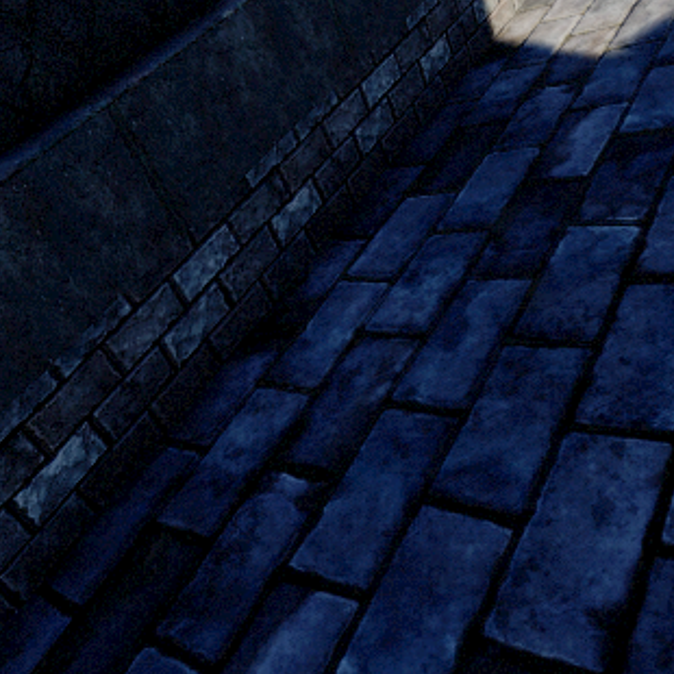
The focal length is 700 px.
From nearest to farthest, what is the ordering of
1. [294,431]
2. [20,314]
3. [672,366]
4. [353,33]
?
[672,366] < [20,314] < [294,431] < [353,33]

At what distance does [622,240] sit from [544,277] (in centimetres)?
28

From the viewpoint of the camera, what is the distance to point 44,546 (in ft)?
7.15

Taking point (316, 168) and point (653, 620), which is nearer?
point (653, 620)

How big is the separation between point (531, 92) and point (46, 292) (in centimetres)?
269

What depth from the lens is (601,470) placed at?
1.74 m

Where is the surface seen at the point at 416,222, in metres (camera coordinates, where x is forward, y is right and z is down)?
(3.05, 0.33, -0.49)

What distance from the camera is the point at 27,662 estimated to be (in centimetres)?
195

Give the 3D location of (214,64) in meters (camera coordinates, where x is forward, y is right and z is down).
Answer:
(2.64, -0.47, -1.03)

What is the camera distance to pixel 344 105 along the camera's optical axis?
3313 mm

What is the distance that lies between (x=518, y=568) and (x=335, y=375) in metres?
1.03

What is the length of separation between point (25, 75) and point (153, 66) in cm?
43

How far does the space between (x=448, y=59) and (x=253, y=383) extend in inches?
98.4

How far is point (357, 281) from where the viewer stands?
2837mm

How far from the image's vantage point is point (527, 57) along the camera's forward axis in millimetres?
4035

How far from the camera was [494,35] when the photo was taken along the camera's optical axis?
4.50 metres

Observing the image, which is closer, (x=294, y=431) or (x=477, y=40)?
(x=294, y=431)

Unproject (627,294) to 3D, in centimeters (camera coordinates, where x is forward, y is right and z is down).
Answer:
(220, 88, -13)

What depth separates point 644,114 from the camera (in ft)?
9.85

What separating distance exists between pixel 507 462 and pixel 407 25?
269 cm

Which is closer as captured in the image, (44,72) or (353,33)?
(44,72)

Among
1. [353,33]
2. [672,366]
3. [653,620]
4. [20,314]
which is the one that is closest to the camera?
[653,620]

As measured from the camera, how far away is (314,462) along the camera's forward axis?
2.16 metres
